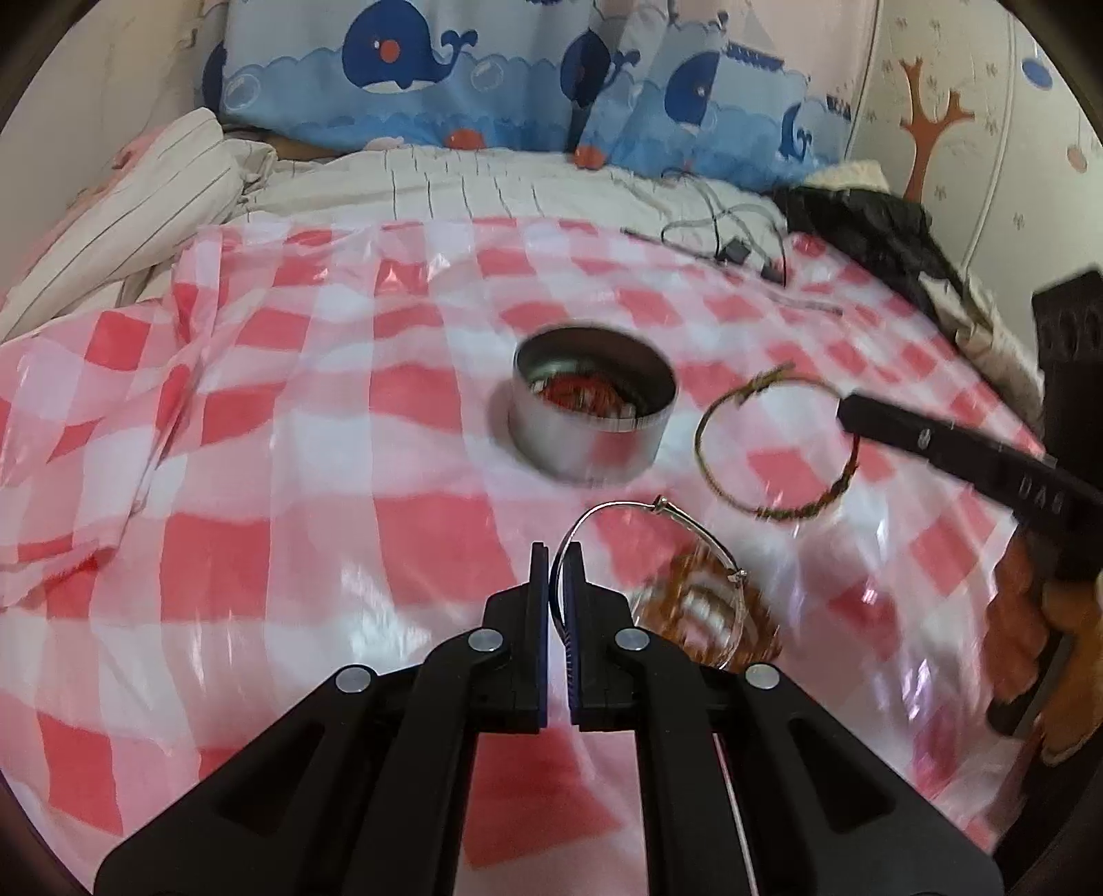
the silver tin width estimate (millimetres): 90
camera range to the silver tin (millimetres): 213
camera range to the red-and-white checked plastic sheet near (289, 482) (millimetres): 167
